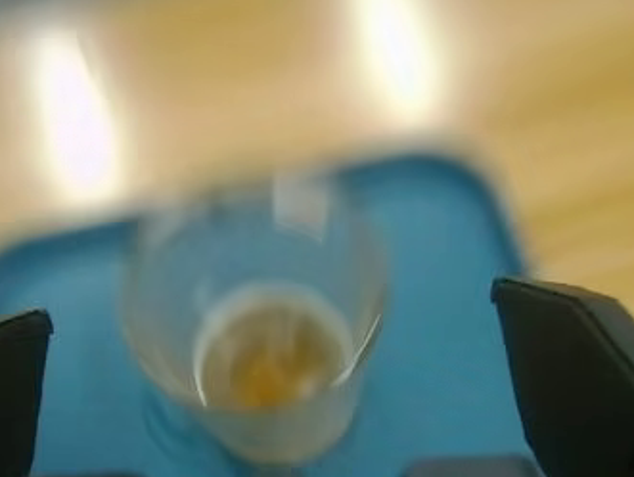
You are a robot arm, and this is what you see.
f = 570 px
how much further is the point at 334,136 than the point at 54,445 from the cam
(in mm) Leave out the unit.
62
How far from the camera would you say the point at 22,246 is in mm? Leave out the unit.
229
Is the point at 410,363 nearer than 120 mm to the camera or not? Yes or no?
no
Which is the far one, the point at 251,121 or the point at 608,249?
point at 251,121
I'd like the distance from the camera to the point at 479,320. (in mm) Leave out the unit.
209
